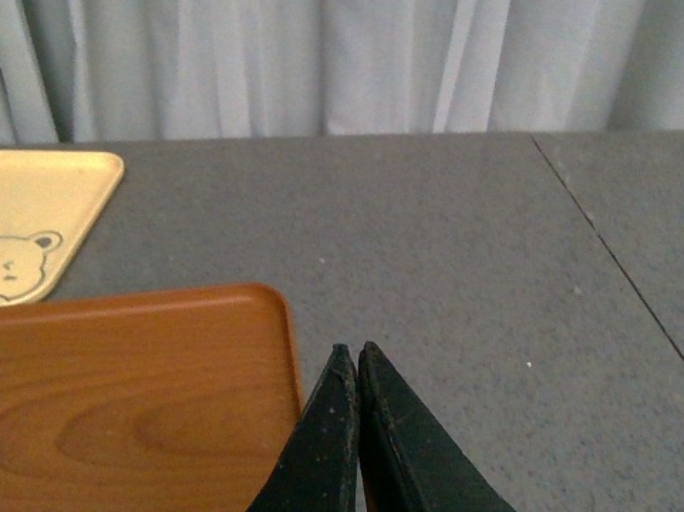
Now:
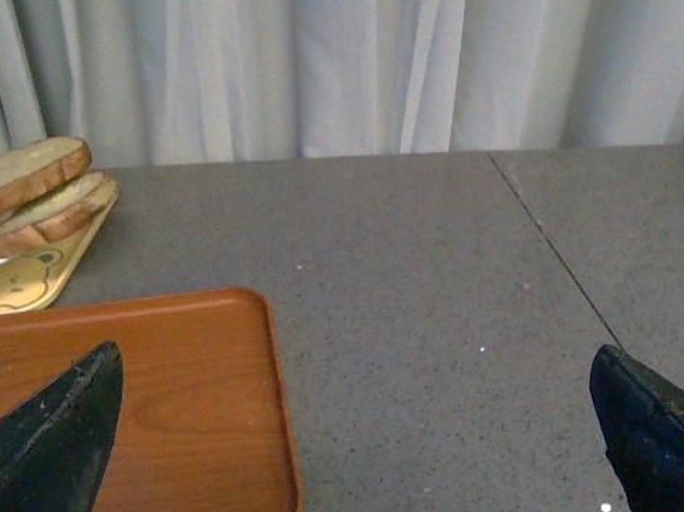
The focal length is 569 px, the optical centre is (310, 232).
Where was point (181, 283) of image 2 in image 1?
[191, 275]
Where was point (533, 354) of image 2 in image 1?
[588, 372]
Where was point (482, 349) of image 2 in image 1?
[529, 364]
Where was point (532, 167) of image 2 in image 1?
[579, 151]
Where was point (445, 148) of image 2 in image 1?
[483, 127]
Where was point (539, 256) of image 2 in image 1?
[591, 255]
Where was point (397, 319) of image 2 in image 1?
[431, 325]
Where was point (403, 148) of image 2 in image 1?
[436, 127]
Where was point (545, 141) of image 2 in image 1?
[594, 122]
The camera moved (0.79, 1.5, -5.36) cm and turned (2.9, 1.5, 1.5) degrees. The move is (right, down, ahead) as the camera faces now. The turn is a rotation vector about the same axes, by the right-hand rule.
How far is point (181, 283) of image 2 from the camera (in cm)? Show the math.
In image 1: (191, 275)
Lens distortion: small
With the camera's turn undone = (191, 275) rotated by (-2.9, -1.5, -1.5) degrees = (176, 308)
Disparity in y = 308 − 283 = 25 px
Pixels from centre = 308 − 232 = 76 px
Depth = (focal length × move down − pixels from centre × move ahead) ÷ disparity = (569 × 1.5 − 76 × (-5.36)) ÷ 25 = (853.5 − (-407.36)) ÷ 25 = 1260.86 ÷ 25 = 50.4 cm
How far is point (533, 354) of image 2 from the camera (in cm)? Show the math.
In image 1: (588, 372)
Lens distortion: small
With the camera's turn undone = (588, 372) rotated by (-2.9, -1.5, -1.5) degrees = (577, 394)
Disparity in x = 577 − 533 = 44 px
Pixels from centre = 577 − 310 = 267 px
Depth = (focal length × move right − pixels from centre × move ahead) ÷ disparity = (569 × 0.79 − 267 × (-5.36)) ÷ 44 = (449.51 − (-1431.12)) ÷ 44 = 1880.63 ÷ 44 = 42.7 cm
